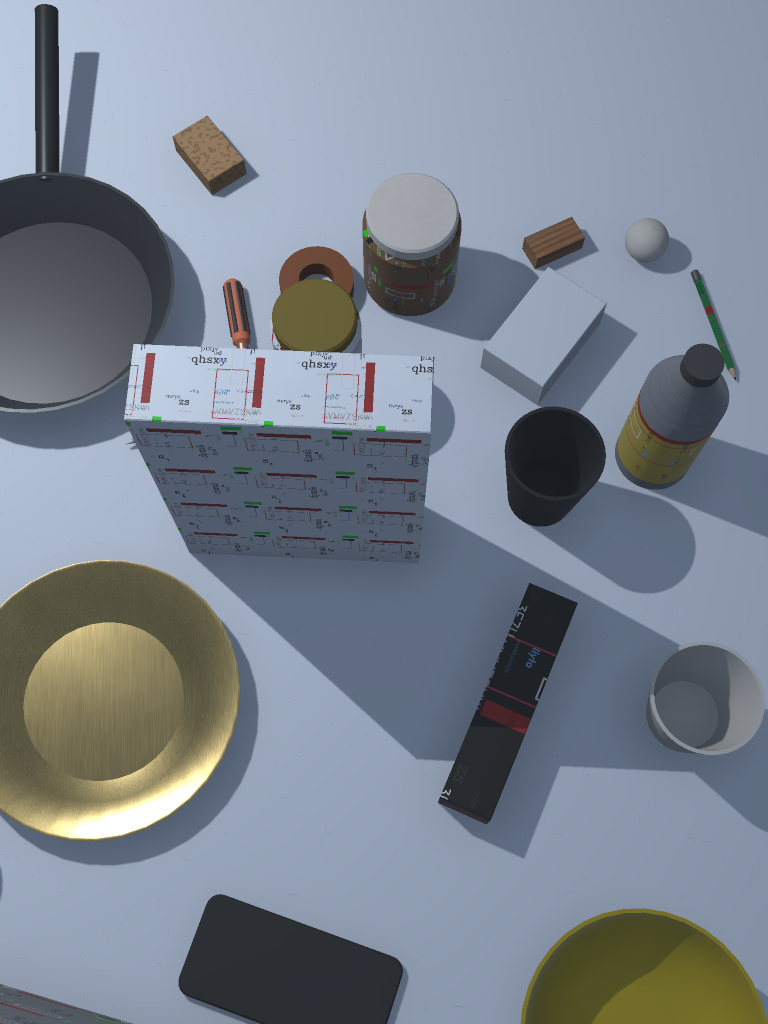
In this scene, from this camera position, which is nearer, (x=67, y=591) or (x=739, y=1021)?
(x=739, y=1021)

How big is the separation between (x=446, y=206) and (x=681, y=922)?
59.8 cm

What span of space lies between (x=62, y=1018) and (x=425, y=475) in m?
0.45

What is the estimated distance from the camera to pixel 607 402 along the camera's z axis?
1100 millimetres

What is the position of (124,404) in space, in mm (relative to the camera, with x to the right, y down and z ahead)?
(-232, -96, 1098)

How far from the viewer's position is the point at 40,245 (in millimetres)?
1147

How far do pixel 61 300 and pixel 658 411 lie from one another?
550 mm

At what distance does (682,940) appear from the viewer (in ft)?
3.02

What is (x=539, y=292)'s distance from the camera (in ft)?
3.58

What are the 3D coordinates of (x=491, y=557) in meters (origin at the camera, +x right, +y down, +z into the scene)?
(0.092, 0.039, 1.052)

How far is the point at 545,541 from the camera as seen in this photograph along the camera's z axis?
1057 mm

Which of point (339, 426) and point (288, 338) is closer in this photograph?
point (339, 426)

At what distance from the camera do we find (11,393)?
3.600 feet

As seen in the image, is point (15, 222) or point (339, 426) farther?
point (15, 222)

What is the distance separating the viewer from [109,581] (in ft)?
3.37

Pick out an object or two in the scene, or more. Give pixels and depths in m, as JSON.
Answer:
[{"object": "cup", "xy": [551, 463], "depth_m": 1.065}, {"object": "jar", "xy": [411, 244], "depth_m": 1.025}]

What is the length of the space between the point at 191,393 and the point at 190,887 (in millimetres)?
410

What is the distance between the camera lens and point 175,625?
1021 mm
